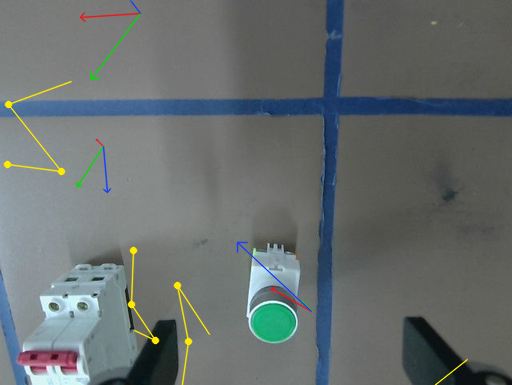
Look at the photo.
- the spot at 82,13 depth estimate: 8.6 in
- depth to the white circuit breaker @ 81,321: 8.7 in
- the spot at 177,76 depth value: 8.9 in
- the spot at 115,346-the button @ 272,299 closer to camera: The button @ 272,299
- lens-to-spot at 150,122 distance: 9.2 in
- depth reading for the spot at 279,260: 9.2 in
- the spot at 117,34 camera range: 8.7 in
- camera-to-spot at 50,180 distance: 9.7 in
